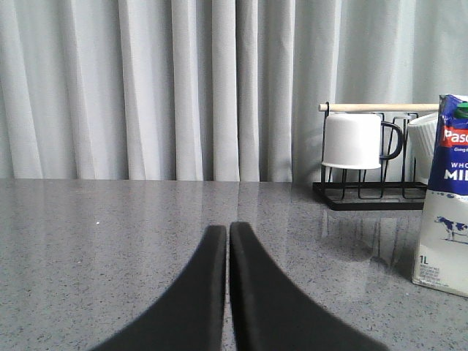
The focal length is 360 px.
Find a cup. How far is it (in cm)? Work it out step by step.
Pixel: (353, 134)
Edges: (325, 138), (402, 144)
Size in the image = sqrt((402 - 325)^2 + (144 - 138)^2) = 77 px
Physical size: about 12.8 cm
Depth = focal length * physical size / size in the image = 360 * 12.8 / 77 = 59.8 cm
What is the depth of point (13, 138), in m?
0.79
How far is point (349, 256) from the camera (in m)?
0.45
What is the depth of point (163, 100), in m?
0.80
